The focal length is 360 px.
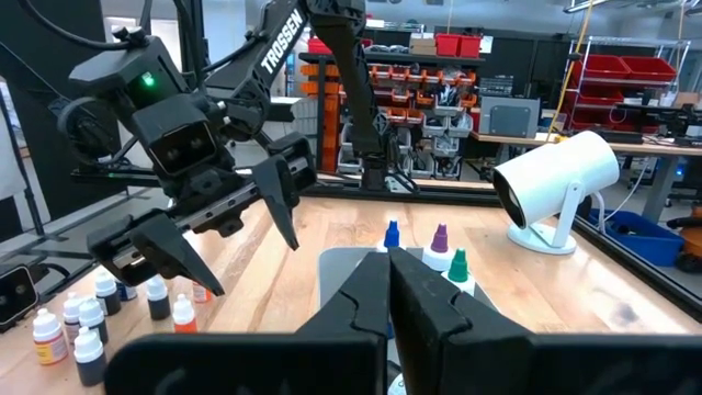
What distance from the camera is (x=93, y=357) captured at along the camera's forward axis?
27.7 cm

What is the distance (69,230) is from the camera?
2436 mm

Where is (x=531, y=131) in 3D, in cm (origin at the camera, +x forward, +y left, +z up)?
(216.3, -108.6, 41.7)

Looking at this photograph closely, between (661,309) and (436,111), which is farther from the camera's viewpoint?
(436,111)

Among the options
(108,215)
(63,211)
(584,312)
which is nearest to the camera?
(584,312)

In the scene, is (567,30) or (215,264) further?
(567,30)

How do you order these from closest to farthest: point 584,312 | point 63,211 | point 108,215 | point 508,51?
point 584,312, point 63,211, point 108,215, point 508,51

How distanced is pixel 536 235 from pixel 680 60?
499.9 centimetres

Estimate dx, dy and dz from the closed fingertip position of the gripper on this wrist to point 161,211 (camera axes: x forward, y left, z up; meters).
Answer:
(0.161, 0.155, 0.010)

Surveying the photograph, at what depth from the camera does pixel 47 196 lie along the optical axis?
7.740 feet

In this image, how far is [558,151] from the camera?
52.5 centimetres

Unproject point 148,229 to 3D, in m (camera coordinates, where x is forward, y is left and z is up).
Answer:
(0.251, 0.144, -0.021)

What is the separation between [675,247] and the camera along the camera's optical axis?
2232mm

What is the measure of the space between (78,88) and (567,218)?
0.591 meters

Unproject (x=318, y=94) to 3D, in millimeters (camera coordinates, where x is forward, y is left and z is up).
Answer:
(2530, 241, 742)

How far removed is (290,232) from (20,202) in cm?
284.2

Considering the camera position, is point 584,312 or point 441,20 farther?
point 441,20

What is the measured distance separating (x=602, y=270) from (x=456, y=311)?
21.97 inches

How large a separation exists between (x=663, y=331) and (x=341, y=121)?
2.303m

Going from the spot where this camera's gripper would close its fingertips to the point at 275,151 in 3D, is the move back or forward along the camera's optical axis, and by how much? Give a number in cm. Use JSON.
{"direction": "forward", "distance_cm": 19.2}

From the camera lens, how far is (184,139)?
26.3 cm

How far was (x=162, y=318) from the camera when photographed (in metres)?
0.361

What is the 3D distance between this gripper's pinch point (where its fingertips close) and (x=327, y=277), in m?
0.243

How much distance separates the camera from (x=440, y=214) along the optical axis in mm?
683

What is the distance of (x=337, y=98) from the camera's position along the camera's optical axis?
8.164 feet

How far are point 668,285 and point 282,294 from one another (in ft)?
1.576

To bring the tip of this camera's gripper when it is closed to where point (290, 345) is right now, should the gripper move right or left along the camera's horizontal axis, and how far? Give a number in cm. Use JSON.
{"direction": "left", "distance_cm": 1.7}
